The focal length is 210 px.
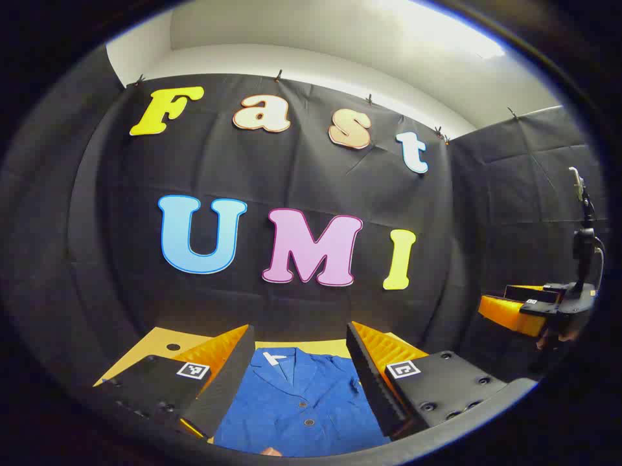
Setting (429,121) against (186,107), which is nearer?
(186,107)

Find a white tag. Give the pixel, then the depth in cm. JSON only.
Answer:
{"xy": [271, 358], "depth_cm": 62.2}

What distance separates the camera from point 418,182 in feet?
2.90

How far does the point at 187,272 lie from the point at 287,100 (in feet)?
2.93

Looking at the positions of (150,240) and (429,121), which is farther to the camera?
(429,121)

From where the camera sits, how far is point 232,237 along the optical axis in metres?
0.69

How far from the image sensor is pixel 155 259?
624 mm

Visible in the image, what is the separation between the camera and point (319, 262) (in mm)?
768

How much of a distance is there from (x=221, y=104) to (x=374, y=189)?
790 millimetres

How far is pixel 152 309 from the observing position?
2.035 ft

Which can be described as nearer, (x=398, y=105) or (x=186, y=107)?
(x=186, y=107)

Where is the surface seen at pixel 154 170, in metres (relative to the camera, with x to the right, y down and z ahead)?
(-0.618, -0.293, 0.618)

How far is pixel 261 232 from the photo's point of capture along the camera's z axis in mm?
718

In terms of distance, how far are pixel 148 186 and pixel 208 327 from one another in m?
0.69

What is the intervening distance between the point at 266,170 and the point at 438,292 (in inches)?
41.94

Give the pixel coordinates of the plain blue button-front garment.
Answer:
[299,400]

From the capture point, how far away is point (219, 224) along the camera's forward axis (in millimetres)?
676

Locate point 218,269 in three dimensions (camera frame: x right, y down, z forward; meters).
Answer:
(-0.332, 0.148, 0.677)

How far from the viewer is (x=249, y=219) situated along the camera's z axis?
708mm
